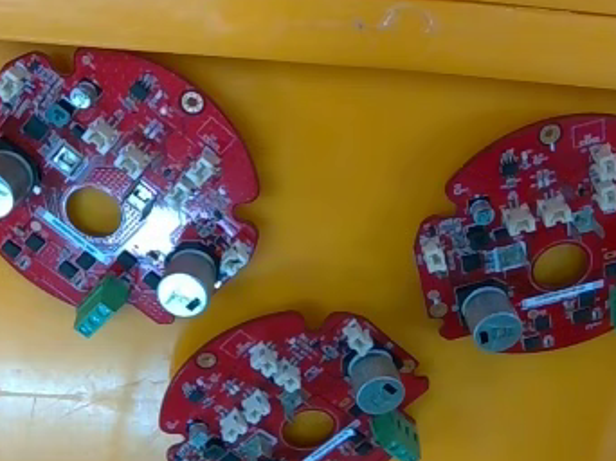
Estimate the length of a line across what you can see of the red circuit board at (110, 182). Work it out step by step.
Real size ~ 7.1 cm
Edge pixels: (1, 72), (174, 246)
Size in pixels = sqrt((174 - 1)**2 + (246 - 72)**2) = 245 px
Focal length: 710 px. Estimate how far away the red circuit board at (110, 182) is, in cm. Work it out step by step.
Depth = focal length * real size / size in pixels = 710 * 7.1 / 245 = 20.6 cm
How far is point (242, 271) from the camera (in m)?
0.238
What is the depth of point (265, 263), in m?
0.237
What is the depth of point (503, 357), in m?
0.256
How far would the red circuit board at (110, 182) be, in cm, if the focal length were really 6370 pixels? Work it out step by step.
Depth = focal length * real size / size in pixels = 6370 * 7.1 / 245 = 184.6 cm
